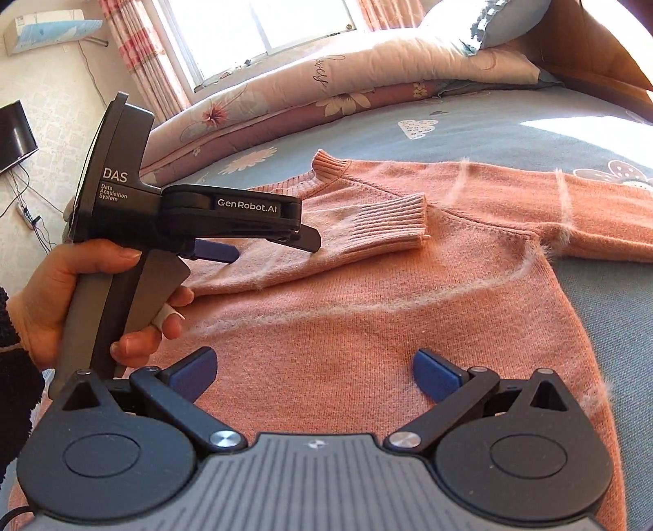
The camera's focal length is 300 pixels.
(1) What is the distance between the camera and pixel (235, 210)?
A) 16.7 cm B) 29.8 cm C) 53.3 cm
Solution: A) 16.7 cm
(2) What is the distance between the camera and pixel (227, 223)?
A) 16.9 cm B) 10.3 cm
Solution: A) 16.9 cm
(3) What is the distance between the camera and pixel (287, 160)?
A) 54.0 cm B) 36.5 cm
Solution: A) 54.0 cm
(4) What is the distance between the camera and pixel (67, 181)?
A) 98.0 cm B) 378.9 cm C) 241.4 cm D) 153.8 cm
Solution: D) 153.8 cm
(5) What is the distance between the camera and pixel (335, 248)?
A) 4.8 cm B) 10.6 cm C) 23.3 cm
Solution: C) 23.3 cm
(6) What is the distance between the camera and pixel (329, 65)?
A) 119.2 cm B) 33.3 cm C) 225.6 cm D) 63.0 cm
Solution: D) 63.0 cm
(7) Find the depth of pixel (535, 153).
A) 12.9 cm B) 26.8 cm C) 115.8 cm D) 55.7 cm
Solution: B) 26.8 cm
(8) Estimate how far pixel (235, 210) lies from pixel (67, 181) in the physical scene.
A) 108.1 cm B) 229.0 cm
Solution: B) 229.0 cm
